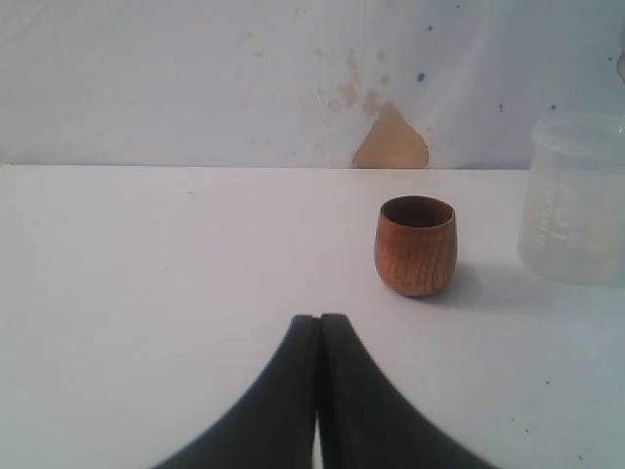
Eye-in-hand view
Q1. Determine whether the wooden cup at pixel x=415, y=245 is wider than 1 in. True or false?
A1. true

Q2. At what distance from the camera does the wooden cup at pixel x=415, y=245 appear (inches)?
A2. 16.3

